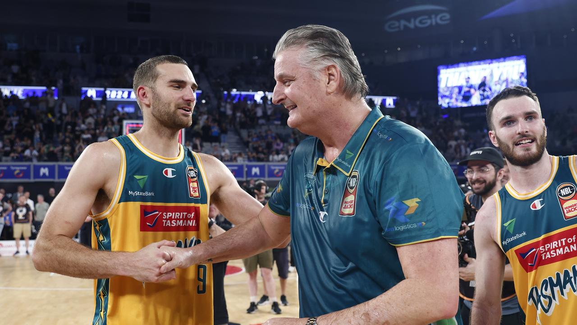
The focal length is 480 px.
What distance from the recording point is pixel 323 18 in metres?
28.4

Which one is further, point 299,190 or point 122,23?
point 122,23

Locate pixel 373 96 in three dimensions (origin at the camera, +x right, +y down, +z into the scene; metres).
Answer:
(4.84, -3.73, 27.39)

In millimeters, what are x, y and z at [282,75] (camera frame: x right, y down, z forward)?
(-24, -347, 1922)

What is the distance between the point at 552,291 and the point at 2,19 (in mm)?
28056

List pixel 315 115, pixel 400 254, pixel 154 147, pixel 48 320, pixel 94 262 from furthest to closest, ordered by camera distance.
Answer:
1. pixel 48 320
2. pixel 154 147
3. pixel 94 262
4. pixel 315 115
5. pixel 400 254

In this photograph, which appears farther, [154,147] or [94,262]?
[154,147]

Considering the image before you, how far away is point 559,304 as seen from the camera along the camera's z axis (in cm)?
242

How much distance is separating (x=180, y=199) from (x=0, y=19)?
26.5m

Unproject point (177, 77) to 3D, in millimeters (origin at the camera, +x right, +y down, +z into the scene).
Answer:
(-676, -517, 2928)

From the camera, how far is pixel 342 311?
5.19ft

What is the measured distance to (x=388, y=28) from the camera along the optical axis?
2933 cm

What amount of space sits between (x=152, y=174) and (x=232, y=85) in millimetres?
23520

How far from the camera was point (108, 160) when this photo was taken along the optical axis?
272 cm

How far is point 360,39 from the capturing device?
97.4 feet

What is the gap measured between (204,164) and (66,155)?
48.8 feet

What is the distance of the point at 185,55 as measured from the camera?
88.5 ft

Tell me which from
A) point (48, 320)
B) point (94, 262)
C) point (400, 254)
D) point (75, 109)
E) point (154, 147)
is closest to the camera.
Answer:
point (400, 254)

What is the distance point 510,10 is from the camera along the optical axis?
2620 centimetres

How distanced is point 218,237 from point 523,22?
29.0 m

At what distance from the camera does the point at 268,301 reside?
8500 millimetres

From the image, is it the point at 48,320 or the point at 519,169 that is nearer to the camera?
the point at 519,169

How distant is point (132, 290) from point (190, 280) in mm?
330
